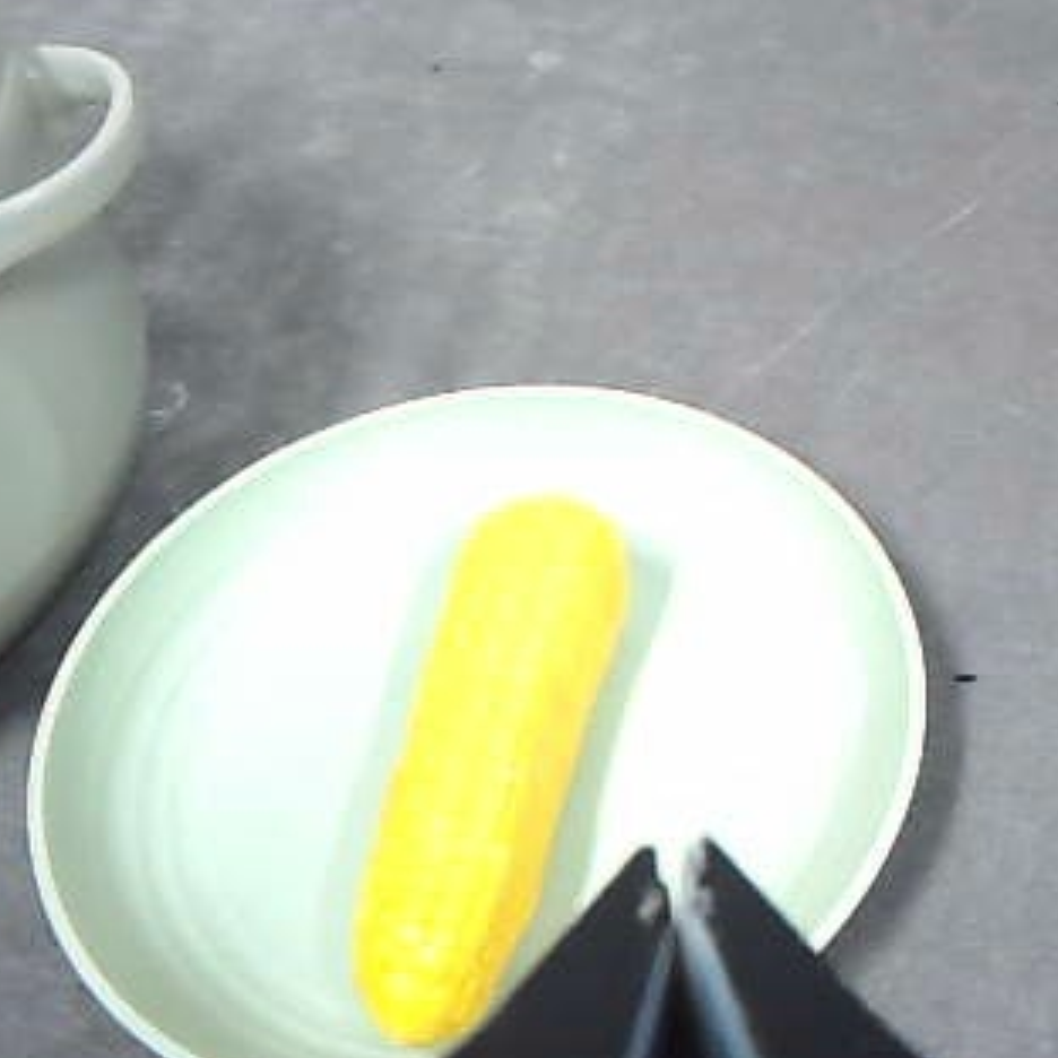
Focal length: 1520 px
Query: How long is the corn physically (cm)? Round it. Format: JSON
Result: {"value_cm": 13}
Query: Is the corn more than 2 cm wide, edge to edge? Format: JSON
Result: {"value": true}
Query: depth from camera for the corn
[cm] Round it. Format: JSON
Result: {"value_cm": 34}
